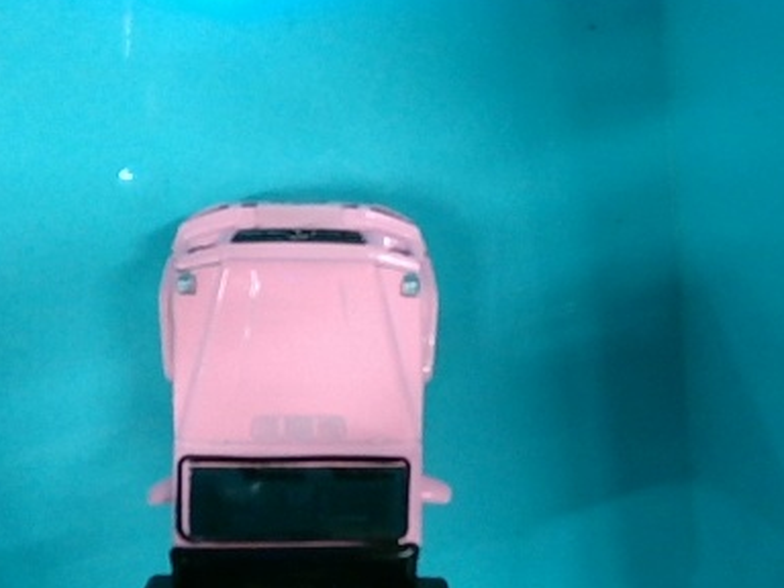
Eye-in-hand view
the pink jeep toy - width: 5 centimeters.
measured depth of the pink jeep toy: 15 centimeters.
